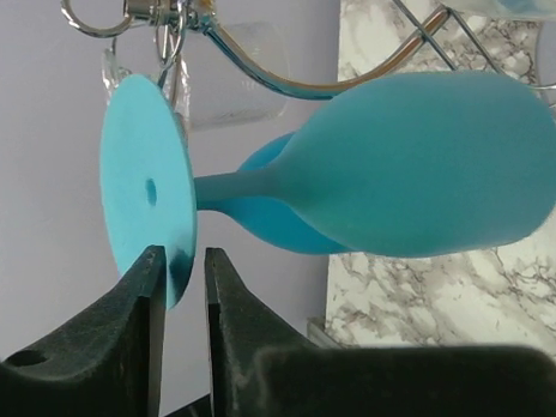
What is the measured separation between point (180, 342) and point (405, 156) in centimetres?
64.4

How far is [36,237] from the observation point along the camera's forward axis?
652mm

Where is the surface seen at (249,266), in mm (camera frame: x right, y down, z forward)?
(-44, 85, 775)

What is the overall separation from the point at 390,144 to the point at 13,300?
2.056 feet

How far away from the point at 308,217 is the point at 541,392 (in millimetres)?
155

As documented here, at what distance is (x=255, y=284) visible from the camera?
0.795m

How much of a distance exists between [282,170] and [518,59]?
35.6 cm

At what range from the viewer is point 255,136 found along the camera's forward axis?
29.38 inches

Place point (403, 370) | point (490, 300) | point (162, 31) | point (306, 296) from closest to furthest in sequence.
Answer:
point (403, 370) → point (162, 31) → point (490, 300) → point (306, 296)

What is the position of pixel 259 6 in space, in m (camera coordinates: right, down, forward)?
(-0.027, -0.279, 0.713)

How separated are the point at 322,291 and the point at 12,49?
568 millimetres

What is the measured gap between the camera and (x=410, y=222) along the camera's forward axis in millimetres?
197

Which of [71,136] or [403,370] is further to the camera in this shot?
[71,136]

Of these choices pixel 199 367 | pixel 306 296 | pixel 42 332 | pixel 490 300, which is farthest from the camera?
pixel 306 296

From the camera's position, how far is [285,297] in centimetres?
82.1

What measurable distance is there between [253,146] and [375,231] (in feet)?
1.849

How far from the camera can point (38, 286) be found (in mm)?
666

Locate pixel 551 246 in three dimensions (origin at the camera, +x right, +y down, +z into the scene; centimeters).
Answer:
(21.5, 2.9, 44.6)

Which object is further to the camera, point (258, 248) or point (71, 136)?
point (258, 248)

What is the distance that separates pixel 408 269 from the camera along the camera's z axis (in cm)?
61.5

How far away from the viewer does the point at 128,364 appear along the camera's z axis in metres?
0.076

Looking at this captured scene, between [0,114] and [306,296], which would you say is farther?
[306,296]

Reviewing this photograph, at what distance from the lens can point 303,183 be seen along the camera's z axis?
0.616 ft
